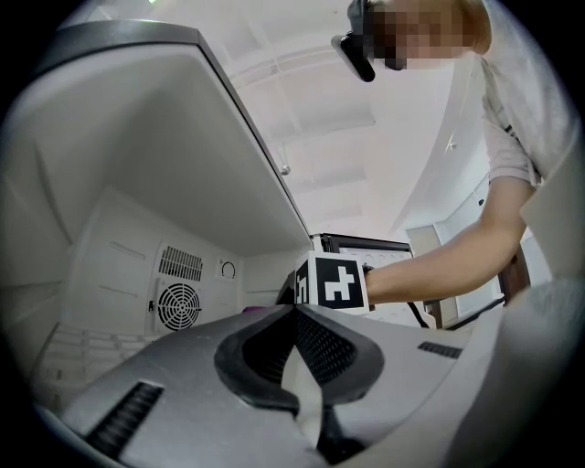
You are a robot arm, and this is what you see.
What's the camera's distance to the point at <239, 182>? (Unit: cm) 15.6
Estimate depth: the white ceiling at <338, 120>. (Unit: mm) 1836
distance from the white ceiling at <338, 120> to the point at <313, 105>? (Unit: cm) 46.5
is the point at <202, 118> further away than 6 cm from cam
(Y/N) Y
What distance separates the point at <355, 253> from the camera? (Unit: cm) 36.8
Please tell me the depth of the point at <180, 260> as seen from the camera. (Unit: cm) 21.5
